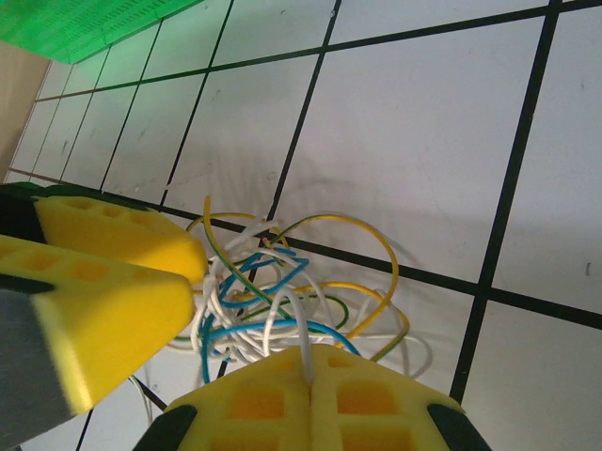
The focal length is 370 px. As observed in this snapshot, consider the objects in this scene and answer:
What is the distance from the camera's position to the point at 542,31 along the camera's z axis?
0.415 feet

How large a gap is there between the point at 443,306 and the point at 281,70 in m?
0.15

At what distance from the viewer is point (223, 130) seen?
224 millimetres

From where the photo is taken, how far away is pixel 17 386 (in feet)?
0.28

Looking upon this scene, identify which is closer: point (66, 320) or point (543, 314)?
point (66, 320)

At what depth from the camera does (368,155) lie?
6.15 inches

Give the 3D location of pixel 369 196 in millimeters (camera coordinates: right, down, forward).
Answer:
(28, -13, 151)

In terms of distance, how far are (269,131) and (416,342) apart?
0.424ft

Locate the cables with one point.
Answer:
(283, 292)

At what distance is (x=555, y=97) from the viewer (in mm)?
119

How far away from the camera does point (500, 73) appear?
0.13 meters

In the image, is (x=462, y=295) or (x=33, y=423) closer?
(x=33, y=423)

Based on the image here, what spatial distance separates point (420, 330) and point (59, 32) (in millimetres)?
413

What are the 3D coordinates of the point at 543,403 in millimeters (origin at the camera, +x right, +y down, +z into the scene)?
(66, 48, 101)

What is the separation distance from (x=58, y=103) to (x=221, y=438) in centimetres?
51.2

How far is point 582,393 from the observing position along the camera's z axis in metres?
0.10

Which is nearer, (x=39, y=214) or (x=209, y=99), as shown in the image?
(x=39, y=214)

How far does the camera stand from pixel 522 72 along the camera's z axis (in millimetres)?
127
